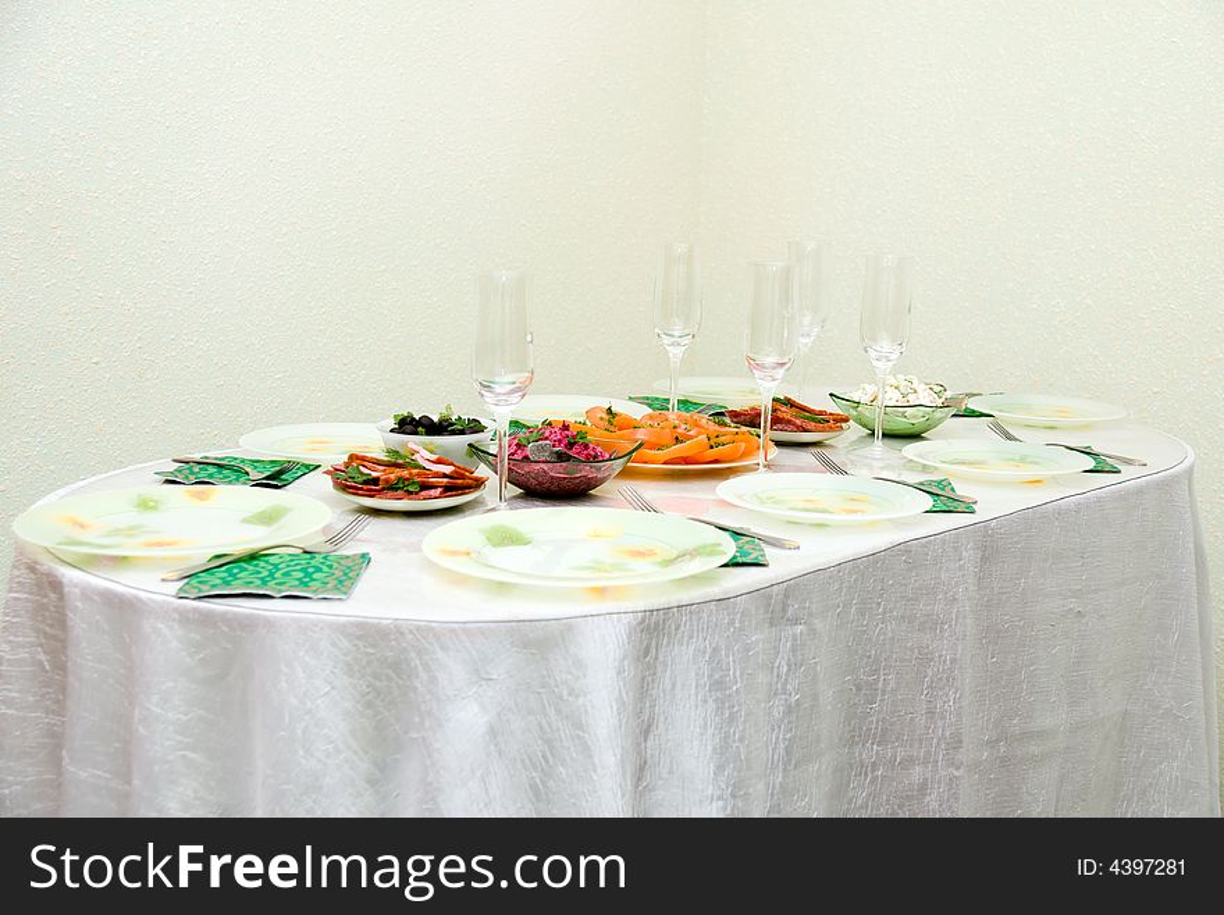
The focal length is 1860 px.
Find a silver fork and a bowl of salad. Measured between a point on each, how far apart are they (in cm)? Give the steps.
Silver fork: at (309, 548), depth ≈ 155.3 cm
Bowl of salad: at (558, 460), depth ≈ 172.8 cm
Gap across the image ≈ 21.5 cm
Depth gap = 172.8 − 155.3 = 17.5 cm
Straight-line distance = √(gap across the image² + depth gap²) = √(21.5² + 17.5²) = 27.7 cm
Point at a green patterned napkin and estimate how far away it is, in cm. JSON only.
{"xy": [281, 576], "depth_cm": 145.4}
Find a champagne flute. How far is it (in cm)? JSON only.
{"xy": [502, 356], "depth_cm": 162.4}
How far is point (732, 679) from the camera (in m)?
1.477
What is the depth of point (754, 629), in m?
1.497
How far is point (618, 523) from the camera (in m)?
1.610
